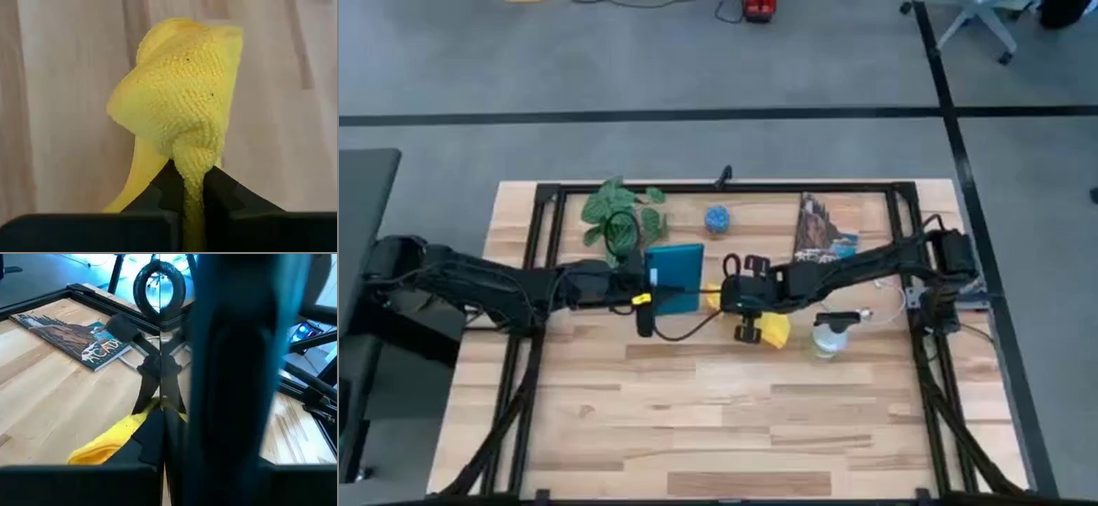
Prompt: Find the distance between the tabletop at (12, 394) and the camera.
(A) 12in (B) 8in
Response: (A)

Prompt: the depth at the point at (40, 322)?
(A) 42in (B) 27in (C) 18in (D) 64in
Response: (C)

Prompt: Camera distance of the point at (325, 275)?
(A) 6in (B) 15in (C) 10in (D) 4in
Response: (A)

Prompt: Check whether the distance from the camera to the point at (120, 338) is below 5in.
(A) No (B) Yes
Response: (A)

